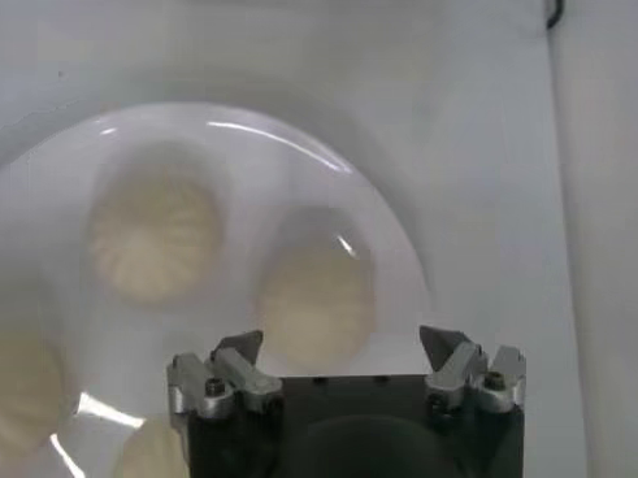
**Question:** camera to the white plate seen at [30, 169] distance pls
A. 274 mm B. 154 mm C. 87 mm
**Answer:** A

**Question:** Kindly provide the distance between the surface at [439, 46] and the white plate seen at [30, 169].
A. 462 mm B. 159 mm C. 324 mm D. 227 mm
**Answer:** C

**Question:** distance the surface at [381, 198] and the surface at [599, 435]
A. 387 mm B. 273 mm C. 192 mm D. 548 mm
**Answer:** B

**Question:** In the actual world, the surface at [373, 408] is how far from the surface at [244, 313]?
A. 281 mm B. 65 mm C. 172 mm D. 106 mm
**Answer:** C

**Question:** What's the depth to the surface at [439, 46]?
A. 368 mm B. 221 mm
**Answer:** A

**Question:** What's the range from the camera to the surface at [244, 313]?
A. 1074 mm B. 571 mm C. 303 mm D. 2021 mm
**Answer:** C

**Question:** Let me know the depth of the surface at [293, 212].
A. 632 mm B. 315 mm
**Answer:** B

